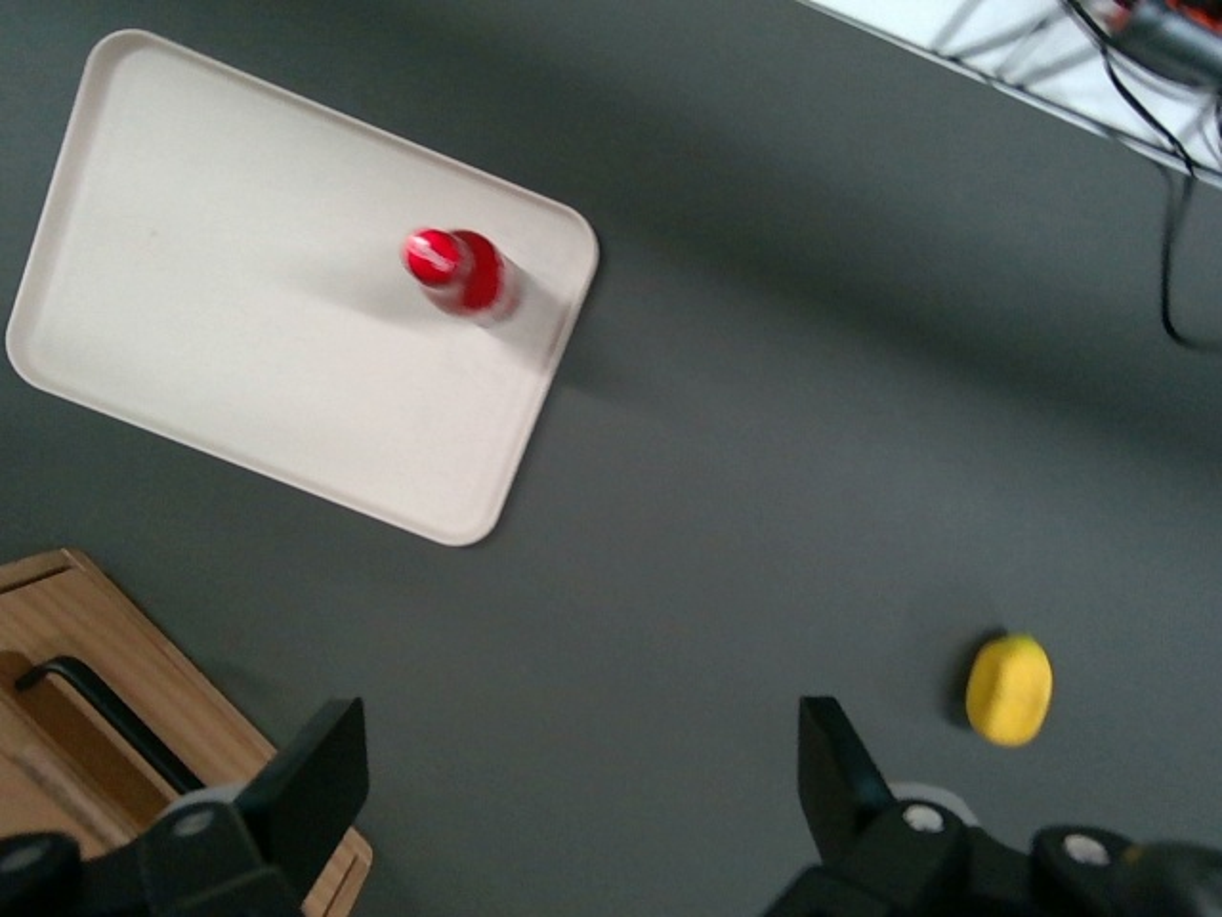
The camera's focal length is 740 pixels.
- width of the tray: 0.268m
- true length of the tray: 0.388m
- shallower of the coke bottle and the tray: the coke bottle
